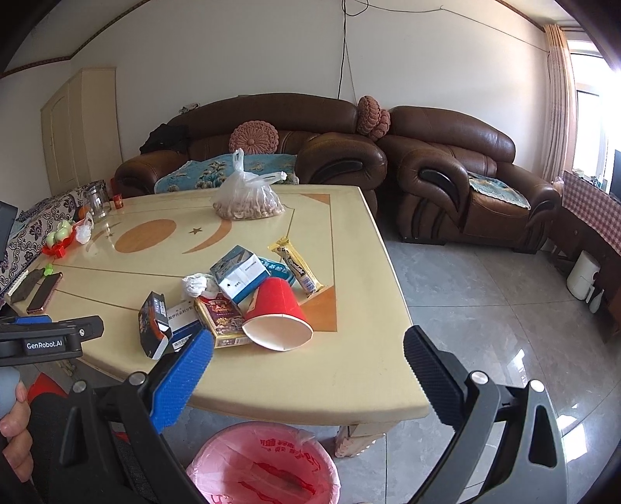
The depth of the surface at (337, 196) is 30.3 inches.
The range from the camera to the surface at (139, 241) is 21.7 inches.
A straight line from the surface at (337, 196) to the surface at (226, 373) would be 25.5 inches long.
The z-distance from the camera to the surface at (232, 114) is 63.0 inches.
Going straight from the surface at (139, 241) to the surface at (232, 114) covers 60.9 inches.
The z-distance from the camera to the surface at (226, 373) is 10.4 inches.
